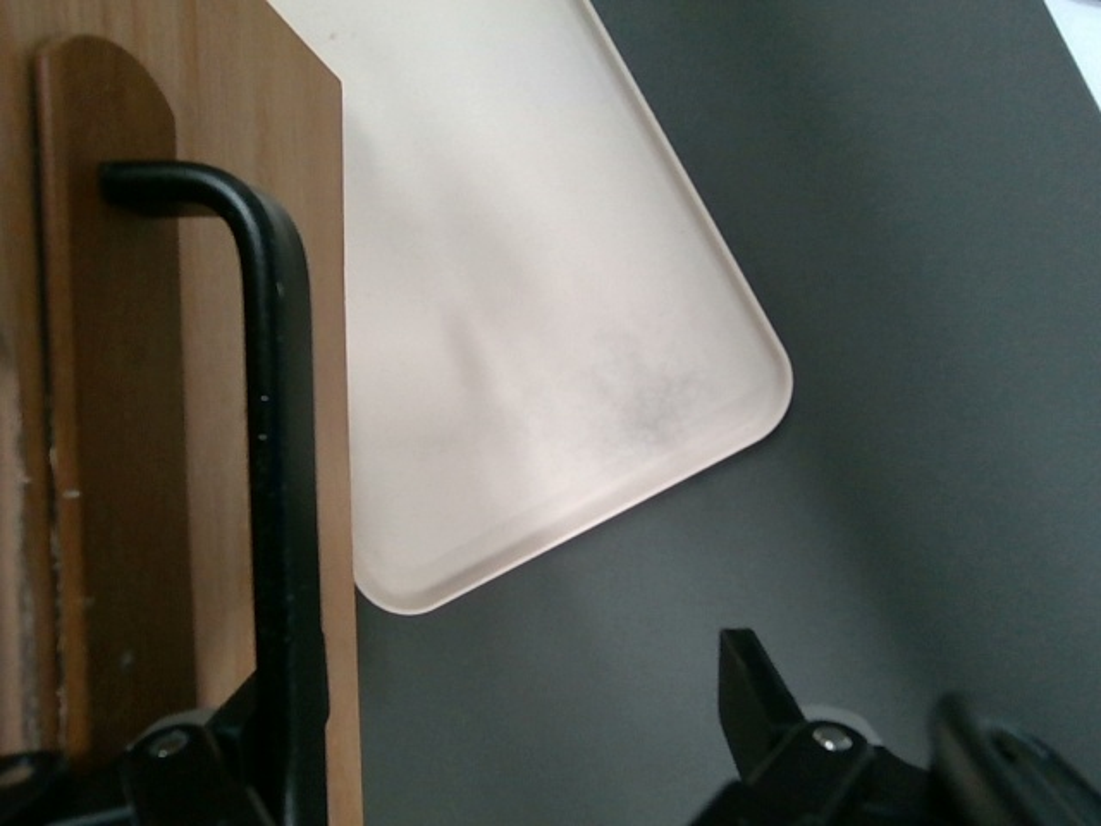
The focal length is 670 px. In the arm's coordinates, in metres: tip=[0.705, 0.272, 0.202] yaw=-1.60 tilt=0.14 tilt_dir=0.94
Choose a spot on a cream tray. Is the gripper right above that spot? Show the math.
Cream tray: pixel (515, 310)
Going straight down, the gripper lands at: (588, 490)
Gap right in the image ≈ -0.038 m
Gap up in the image ≈ 0.100 m
Image right, in the arm's axes = (cos(yaw), sin(yaw)) = (cos(-1.60), sin(-1.60)) = (-0.029, -1.000)
Image up, in the arm's axes = (-sin(yaw), cos(yaw)) = (1.000, -0.029)
Move = gap right * image right + gap up * image up = -0.038 * (-0.029, -1.000) + 0.100 * (1.000, -0.029) = (0.101, 0.035) m
Goal = tip + move = (0.705, 0.272) + (0.101, 0.035) = (0.806, 0.307) m
Length of the move = sqrt(0.101^2 + 0.035^2) = 0.107 m
Lined up (within 0.02 m)? 0.107 >= 0.02, so no
